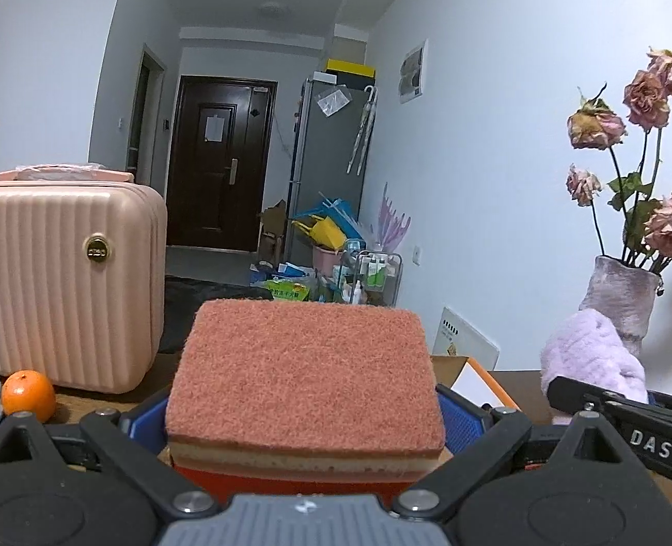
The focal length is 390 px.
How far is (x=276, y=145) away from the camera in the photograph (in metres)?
4.480

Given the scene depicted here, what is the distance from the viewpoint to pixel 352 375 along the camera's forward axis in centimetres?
13.0

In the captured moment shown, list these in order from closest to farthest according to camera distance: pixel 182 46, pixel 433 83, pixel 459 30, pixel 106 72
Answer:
pixel 459 30, pixel 433 83, pixel 106 72, pixel 182 46

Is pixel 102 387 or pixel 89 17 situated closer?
pixel 102 387

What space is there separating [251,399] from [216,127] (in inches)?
186.20

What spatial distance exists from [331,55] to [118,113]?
204.5 cm

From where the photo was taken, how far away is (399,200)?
2222 millimetres

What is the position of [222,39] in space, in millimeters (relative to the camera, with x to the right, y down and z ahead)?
(-1245, -2727, 3748)

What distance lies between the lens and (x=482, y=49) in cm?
131.5

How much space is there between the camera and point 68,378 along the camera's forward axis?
34.6 centimetres

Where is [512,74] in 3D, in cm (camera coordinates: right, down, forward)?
(63.5, -70.8, 114.3)

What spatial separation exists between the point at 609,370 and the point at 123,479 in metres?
0.221

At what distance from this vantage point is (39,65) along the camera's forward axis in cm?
180.0

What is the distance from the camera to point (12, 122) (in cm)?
184.9

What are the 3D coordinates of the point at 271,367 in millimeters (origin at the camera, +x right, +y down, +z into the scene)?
(-22, 32, 128)

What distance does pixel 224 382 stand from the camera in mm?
120

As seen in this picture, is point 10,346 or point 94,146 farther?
point 94,146

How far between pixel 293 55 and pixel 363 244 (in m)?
3.118

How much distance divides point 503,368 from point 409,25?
2187 millimetres

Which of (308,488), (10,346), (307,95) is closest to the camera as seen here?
(308,488)

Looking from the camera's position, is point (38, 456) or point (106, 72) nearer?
point (38, 456)

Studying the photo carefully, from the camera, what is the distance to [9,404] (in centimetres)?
26.2

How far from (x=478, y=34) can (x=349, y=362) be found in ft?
5.615
